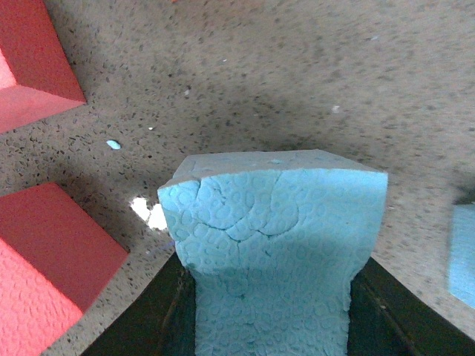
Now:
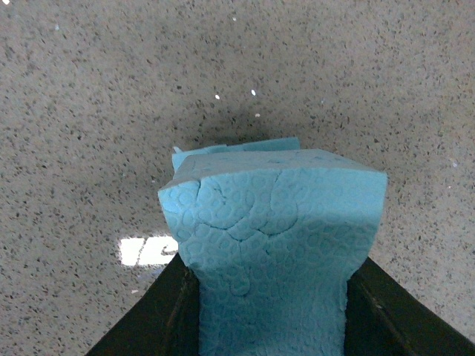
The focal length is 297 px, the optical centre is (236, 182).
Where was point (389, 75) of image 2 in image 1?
out of view
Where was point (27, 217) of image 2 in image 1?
hidden
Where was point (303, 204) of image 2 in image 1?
moved
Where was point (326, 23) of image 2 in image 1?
out of view
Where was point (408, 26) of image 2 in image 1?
out of view
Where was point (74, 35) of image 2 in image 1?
[388, 49]
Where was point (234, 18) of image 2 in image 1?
out of view
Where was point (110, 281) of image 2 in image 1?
hidden
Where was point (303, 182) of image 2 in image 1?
moved
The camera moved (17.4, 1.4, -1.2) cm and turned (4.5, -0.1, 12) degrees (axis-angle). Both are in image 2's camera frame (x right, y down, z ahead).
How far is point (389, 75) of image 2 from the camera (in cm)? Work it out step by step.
Same point in image 1: out of view, so can't triangulate
Estimated depth ≈ 21.0 cm
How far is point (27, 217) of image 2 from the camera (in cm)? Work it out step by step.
Same point in image 1: hidden, so can't triangulate
Estimated depth ≈ 18.7 cm
